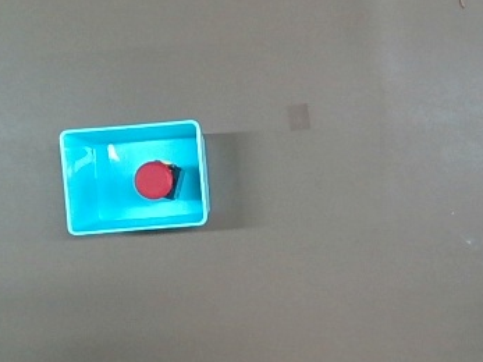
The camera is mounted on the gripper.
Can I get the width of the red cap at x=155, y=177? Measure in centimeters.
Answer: 3.9 cm
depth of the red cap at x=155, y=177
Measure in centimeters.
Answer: 54.3 cm
